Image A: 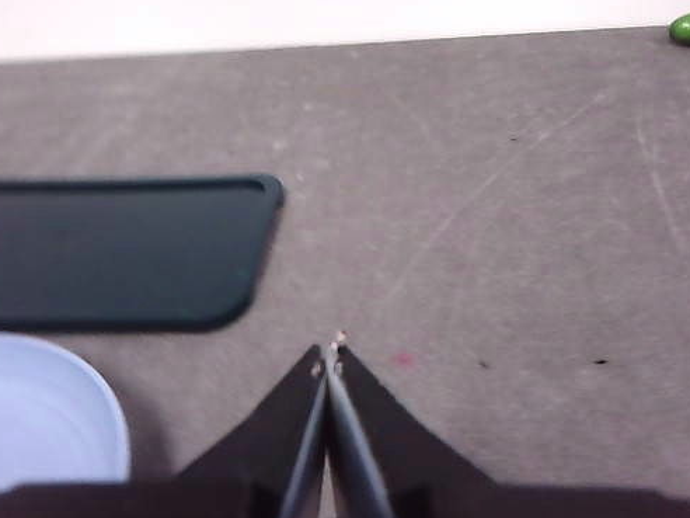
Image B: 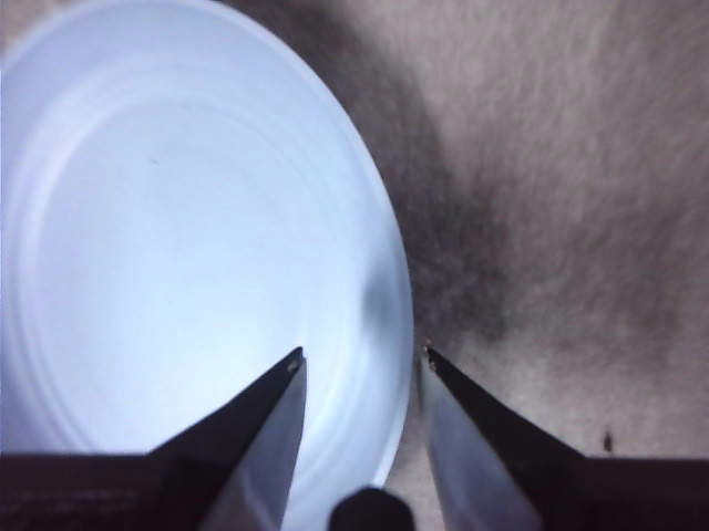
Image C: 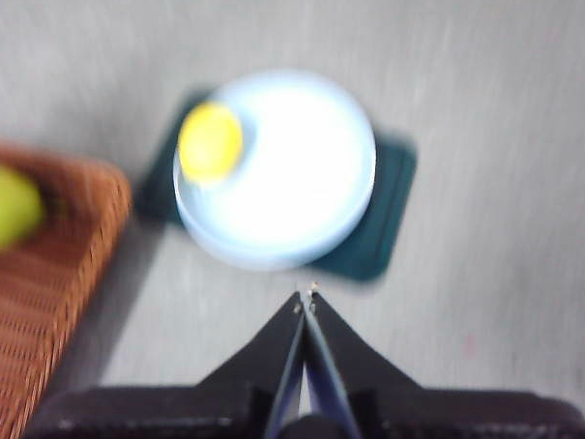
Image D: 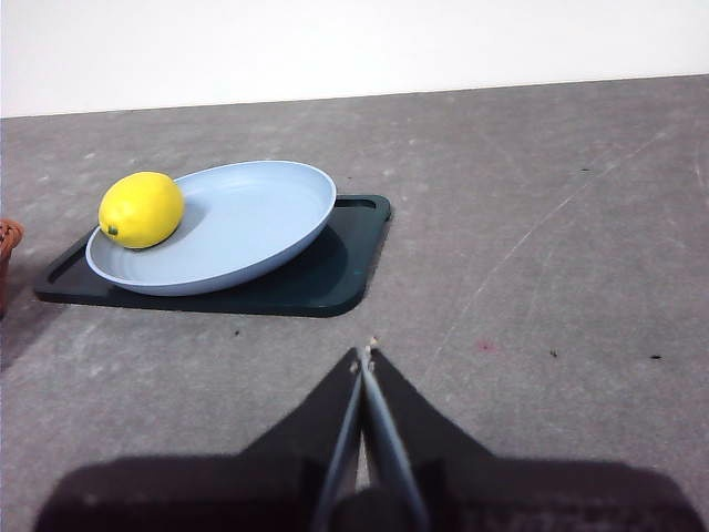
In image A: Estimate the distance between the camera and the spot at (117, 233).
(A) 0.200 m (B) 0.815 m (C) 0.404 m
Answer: C
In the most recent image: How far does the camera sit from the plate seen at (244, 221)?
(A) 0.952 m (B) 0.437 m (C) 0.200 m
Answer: B
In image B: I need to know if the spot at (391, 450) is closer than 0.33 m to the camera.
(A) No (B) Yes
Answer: B
